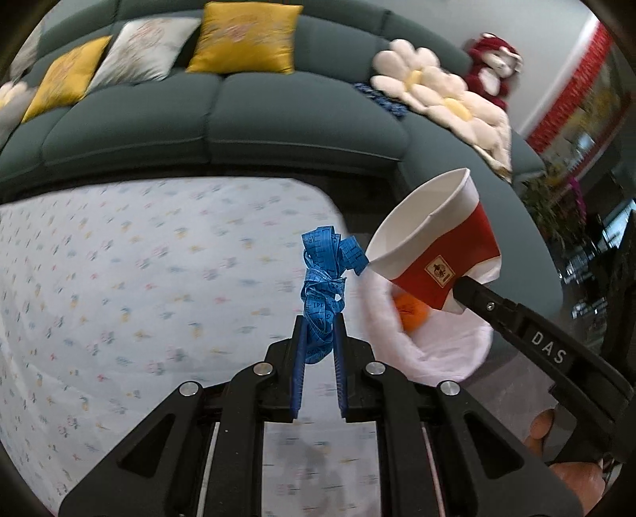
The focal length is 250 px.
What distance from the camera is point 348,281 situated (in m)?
0.34

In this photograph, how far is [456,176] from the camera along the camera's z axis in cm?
13.0

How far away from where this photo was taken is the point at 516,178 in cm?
99.6

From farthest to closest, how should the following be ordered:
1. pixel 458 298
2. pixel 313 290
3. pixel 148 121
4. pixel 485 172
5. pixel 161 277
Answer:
pixel 485 172, pixel 148 121, pixel 161 277, pixel 458 298, pixel 313 290

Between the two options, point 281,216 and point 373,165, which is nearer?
point 281,216

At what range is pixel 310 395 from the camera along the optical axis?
0.24 metres

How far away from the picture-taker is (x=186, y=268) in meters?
0.28

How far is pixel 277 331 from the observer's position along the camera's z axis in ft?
0.90

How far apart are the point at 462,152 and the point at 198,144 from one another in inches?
39.92

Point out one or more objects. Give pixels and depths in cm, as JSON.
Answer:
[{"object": "floral cloth", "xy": [139, 286], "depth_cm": 24.7}, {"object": "dark green sofa", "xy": [246, 119], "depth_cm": 62.1}, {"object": "crumpled blue measuring tape", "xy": [323, 283], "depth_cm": 12.5}, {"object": "bin", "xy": [437, 353], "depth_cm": 40.4}]

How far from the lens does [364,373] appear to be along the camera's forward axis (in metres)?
0.07

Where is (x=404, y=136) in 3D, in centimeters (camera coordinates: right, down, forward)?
(32.2, -46.2, 80.7)

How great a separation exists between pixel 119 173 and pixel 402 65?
1.38 m

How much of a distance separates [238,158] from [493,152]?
121.0 centimetres

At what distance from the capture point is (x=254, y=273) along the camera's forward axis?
0.30 m

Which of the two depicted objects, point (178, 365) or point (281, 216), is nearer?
point (178, 365)

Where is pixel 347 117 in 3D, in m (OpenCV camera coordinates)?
(0.096, -0.474, 0.728)

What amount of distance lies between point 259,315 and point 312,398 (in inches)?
4.54
